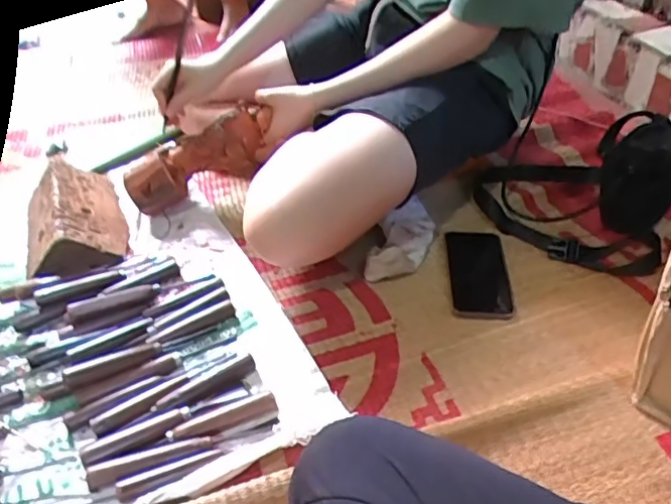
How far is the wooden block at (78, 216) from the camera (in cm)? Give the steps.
Edges: (60, 156), (61, 277)
Actual size ≈ 17.2 cm
Size in the image = √((61 - 60)² + (277 - 156)²) = 121 px
Focal length ≈ 560 px
Depth = focal length × actual size / size in the image = 560 × 17.2 / 121 = 79.6 cm
